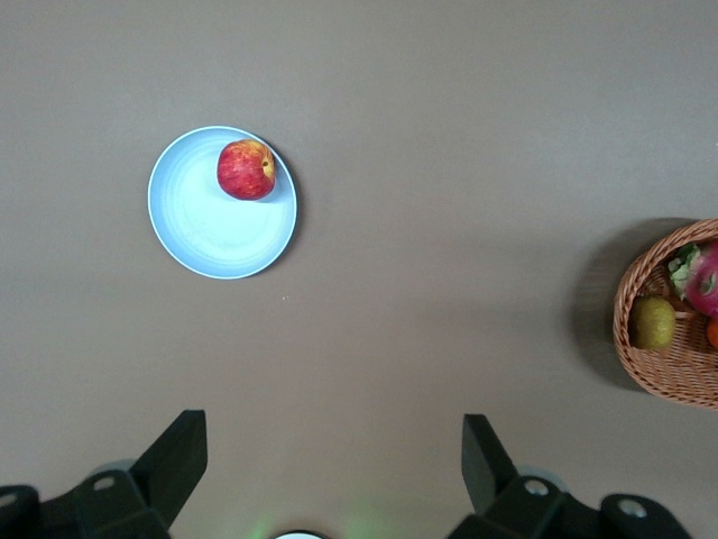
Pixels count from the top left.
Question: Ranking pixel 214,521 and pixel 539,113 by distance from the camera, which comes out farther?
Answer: pixel 214,521

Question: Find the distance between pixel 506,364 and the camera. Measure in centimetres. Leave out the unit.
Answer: 63

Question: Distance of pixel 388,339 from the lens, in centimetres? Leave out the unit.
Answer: 63

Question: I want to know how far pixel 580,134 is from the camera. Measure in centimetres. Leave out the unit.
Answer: 56

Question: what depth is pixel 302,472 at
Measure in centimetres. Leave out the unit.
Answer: 67

